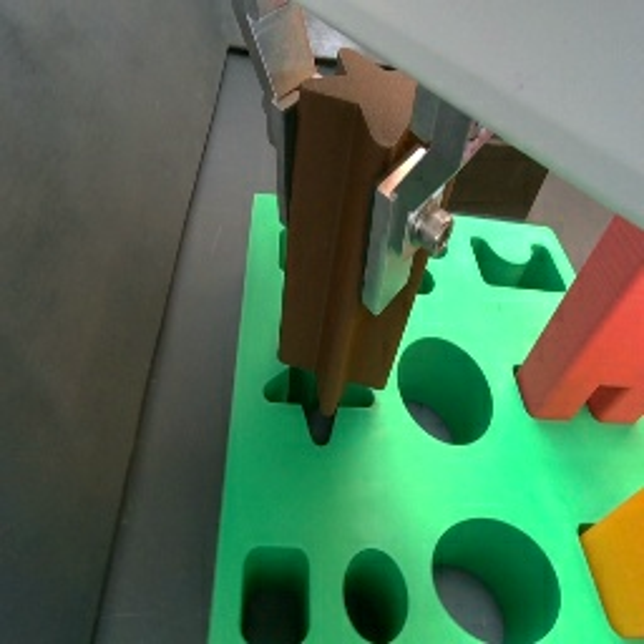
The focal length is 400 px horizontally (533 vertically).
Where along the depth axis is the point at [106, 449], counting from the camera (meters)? Depth: 0.206 m.
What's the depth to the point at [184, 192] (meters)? That's 0.332 m.
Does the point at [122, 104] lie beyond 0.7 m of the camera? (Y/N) N
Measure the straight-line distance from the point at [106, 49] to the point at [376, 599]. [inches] Straight line: 13.4 in.
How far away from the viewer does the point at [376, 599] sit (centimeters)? It's roughly 18.7 cm from the lens.
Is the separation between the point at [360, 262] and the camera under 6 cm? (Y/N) N
